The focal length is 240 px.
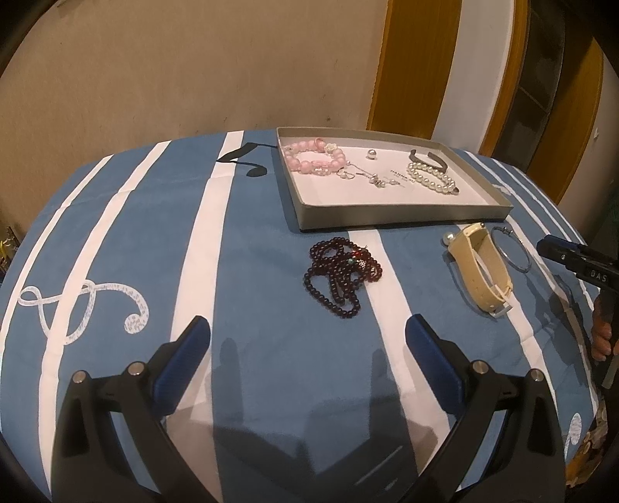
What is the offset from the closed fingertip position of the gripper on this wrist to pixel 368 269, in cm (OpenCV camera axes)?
(4.3, -2.3, 3.6)

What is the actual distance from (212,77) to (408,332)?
45.7cm

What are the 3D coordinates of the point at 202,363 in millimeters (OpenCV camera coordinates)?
(-61, 64, 116)

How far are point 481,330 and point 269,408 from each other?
162 mm

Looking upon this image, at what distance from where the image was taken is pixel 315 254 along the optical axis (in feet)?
0.582

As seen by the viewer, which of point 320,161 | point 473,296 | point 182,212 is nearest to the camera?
point 473,296

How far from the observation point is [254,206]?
0.705 ft

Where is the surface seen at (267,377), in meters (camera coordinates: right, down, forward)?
(-0.023, 0.068, 0.117)

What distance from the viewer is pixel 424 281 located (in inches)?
6.78

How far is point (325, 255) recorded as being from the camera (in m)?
0.179

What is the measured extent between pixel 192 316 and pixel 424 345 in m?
0.133

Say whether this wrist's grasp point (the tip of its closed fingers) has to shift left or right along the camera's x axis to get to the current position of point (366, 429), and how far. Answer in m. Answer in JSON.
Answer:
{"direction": "right", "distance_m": 0.032}

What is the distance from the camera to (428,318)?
149mm

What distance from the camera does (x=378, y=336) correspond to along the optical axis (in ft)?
0.456

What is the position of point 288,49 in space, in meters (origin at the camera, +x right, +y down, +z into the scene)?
(-0.034, -0.350, 0.297)

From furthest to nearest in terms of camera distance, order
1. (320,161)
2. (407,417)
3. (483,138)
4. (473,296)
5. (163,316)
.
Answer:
(483,138) > (320,161) > (473,296) > (163,316) > (407,417)

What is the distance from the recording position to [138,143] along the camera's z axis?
1.154 feet

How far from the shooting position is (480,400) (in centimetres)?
4.8

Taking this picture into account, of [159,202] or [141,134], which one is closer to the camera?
[159,202]

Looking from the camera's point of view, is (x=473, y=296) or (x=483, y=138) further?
(x=483, y=138)

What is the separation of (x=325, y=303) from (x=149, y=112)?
46.3 cm

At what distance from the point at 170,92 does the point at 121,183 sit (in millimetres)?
207

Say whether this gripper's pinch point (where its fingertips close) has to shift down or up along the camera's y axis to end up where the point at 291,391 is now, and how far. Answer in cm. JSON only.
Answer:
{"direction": "down", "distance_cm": 4.0}

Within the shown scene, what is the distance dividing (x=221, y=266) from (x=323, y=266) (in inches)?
2.88

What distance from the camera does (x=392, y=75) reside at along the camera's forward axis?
338mm

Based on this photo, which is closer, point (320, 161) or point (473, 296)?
point (473, 296)

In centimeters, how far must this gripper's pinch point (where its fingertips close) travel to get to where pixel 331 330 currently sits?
2.2
